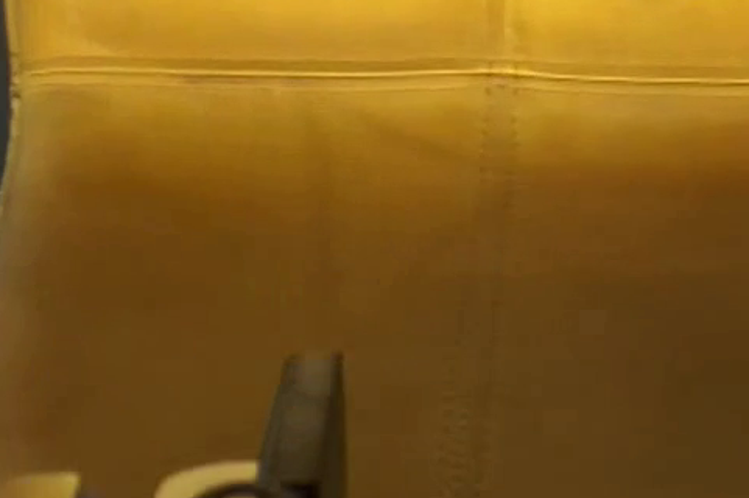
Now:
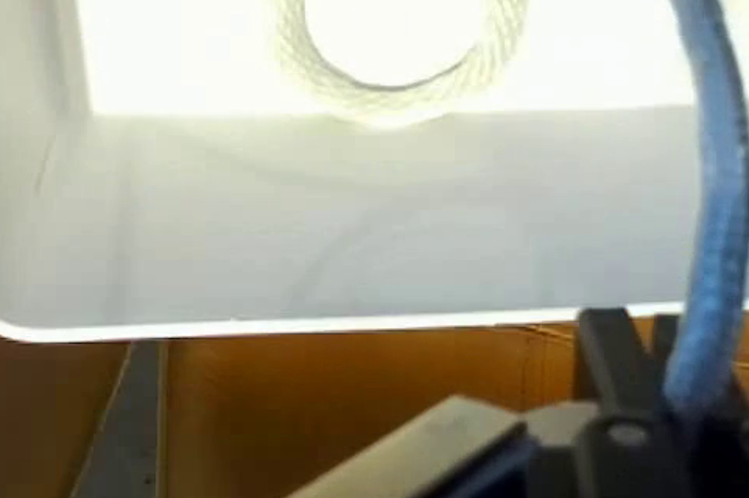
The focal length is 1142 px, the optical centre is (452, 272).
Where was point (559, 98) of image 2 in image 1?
out of view
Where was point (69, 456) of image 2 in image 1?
out of view
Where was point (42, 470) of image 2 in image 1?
out of view
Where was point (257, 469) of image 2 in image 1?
out of view
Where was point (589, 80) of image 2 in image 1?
out of view
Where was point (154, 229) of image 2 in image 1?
out of view
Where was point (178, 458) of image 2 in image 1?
out of view
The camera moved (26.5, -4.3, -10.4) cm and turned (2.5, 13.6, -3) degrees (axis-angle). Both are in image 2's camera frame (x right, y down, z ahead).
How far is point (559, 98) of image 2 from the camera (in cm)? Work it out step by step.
Same point in image 1: out of view, so can't triangulate
Estimated depth ~ 57.1 cm
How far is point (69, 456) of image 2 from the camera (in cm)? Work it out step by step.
Same point in image 1: out of view, so can't triangulate
Estimated depth ~ 50.6 cm
